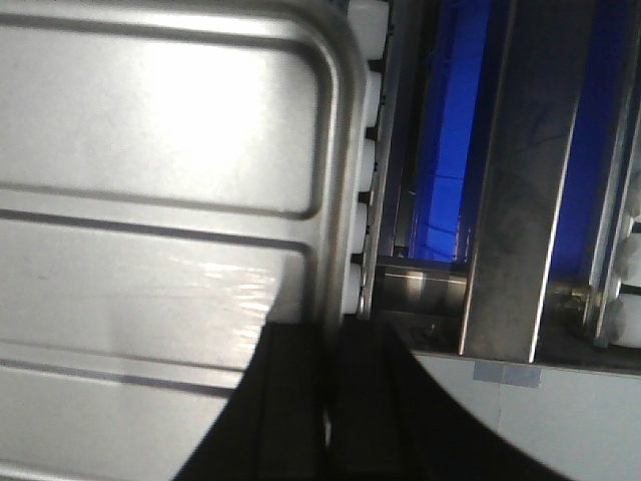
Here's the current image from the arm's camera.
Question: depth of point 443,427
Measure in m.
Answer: 0.074 metres

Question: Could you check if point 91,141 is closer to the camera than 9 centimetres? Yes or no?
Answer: no

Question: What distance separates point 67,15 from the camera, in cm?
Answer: 11.9 centimetres

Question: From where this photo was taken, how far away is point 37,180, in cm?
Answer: 13.0 centimetres

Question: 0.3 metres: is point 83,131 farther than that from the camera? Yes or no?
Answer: no

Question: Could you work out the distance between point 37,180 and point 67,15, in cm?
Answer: 4.2 centimetres

